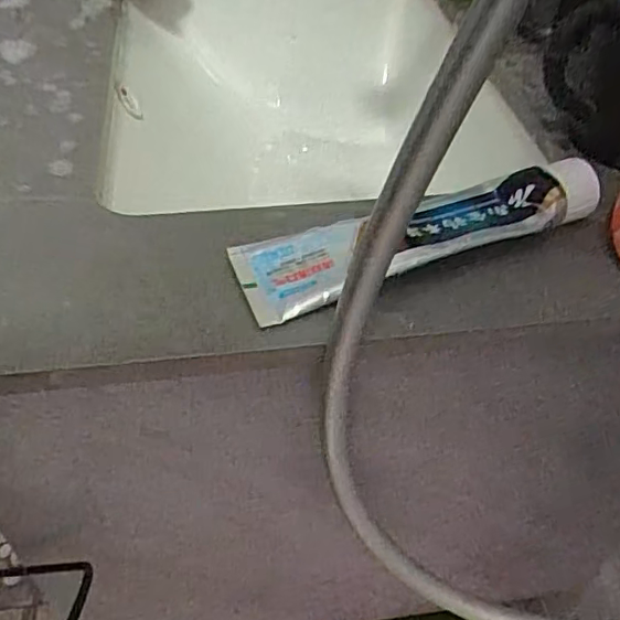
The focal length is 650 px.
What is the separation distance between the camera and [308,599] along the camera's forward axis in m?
0.53

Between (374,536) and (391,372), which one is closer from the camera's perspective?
(391,372)

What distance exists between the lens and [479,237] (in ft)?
1.03

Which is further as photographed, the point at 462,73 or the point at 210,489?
the point at 210,489

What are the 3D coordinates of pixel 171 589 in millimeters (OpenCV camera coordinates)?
(-103, 208, 486)

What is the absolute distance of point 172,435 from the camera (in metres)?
0.34

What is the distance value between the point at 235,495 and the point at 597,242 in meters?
0.25

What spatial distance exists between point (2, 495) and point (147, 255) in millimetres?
167

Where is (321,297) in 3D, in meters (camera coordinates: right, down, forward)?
(0.005, -0.006, 0.300)

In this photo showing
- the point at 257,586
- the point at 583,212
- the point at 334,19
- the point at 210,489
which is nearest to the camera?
the point at 583,212

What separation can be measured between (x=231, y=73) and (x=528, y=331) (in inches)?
25.00

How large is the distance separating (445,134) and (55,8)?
1.592ft

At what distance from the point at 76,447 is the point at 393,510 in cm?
21.8

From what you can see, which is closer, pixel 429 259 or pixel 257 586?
pixel 429 259

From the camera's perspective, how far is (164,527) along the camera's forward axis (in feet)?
1.36

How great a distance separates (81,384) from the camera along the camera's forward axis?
0.920ft

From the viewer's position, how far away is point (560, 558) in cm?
55.2

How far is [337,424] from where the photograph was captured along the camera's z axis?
0.31 meters

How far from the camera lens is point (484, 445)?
405mm

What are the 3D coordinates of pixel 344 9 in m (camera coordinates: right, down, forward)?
(0.042, -0.366, 0.794)

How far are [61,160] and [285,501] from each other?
247mm

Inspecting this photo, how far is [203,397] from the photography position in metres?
0.31

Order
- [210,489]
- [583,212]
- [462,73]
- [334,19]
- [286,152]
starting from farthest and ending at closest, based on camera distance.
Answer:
[334,19] > [286,152] > [210,489] > [583,212] > [462,73]
